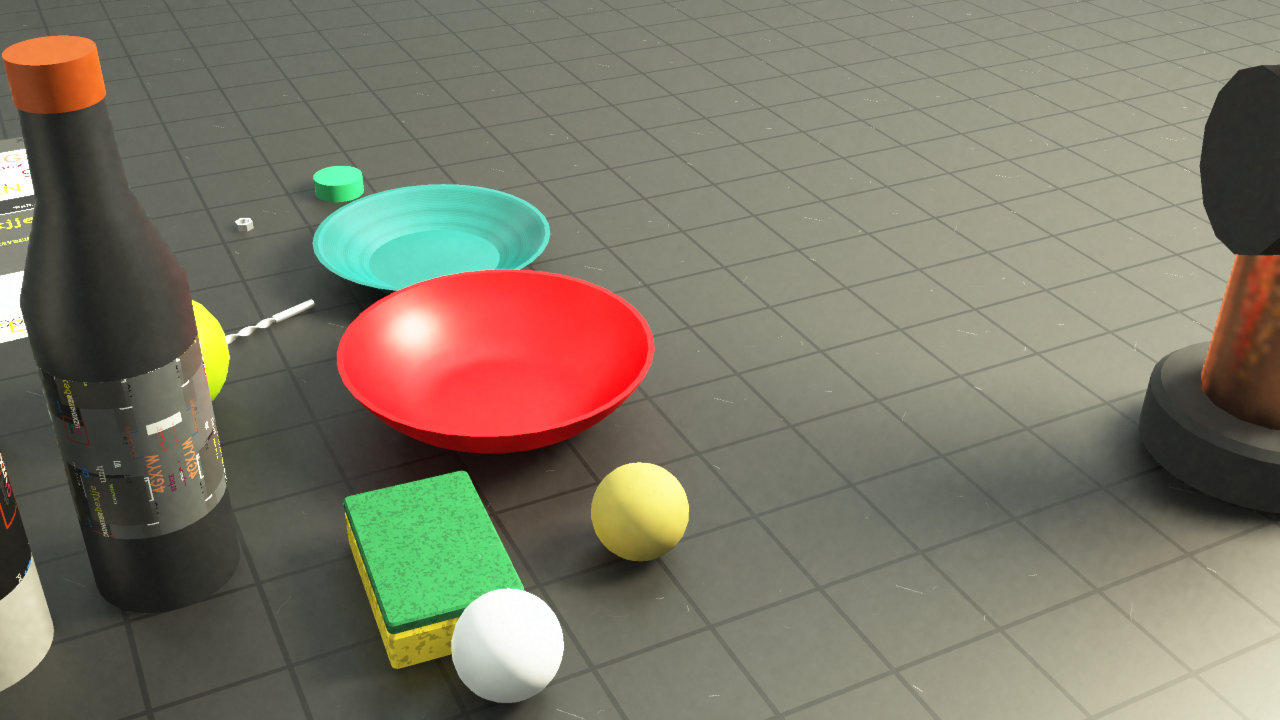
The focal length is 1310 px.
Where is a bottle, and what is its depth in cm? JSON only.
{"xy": [116, 347], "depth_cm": 47.9}
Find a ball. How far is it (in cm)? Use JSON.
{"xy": [639, 511], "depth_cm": 55.2}
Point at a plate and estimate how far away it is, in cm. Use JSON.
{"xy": [429, 235], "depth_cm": 83.0}
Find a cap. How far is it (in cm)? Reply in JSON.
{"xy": [338, 184], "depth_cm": 87.2}
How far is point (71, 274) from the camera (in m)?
0.468
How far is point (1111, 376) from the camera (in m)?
0.711
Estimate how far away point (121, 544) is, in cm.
52.6
